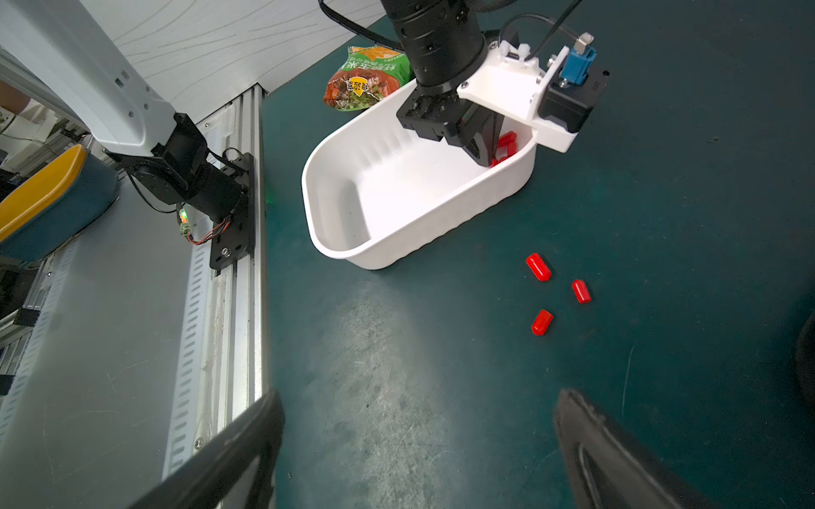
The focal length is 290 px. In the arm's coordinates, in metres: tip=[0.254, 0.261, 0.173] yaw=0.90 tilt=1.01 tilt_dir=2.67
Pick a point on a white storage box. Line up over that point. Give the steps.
White storage box: at (420, 239)
Where the gripper would land: (477, 418)
Error right in the picture ≈ -0.041 m
Error up in the picture ≈ 0.151 m
Picture right, in the arm's axes = (cos(yaw), sin(yaw)) = (cos(0.90), sin(0.90)) = (0.622, 0.783)
Picture up, in the arm's axes = (-sin(yaw), cos(yaw)) = (-0.783, 0.622)
Move = error right * picture right + error up * picture up = -0.041 * (0.622, 0.783) + 0.151 * (-0.783, 0.622) = (-0.144, 0.062) m
Goal = tip + move = (0.254, 0.261) + (-0.144, 0.062) = (0.110, 0.323) m
Length of the move = sqrt((-0.144)^2 + 0.062^2) = 0.157 m
Lined up already (within 0.02 m)? 0.157 >= 0.02, so no
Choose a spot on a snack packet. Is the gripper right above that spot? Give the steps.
Snack packet: at (365, 79)
Where the gripper would land: (477, 418)
Error right in the picture ≈ -0.112 m
Error up in the picture ≈ 0.397 m
Picture right, in the arm's axes = (cos(yaw), sin(yaw)) = (cos(0.90), sin(0.90)) = (0.622, 0.783)
Picture up, in the arm's axes = (-sin(yaw), cos(yaw)) = (-0.783, 0.622)
Move = error right * picture right + error up * picture up = -0.112 * (0.622, 0.783) + 0.397 * (-0.783, 0.622) = (-0.381, 0.159) m
Goal = tip + move = (0.254, 0.261) + (-0.381, 0.159) = (-0.127, 0.420) m
Length of the move = sqrt((-0.381)^2 + 0.159^2) = 0.413 m
Lined up (within 0.02 m)? 0.413 >= 0.02, so no
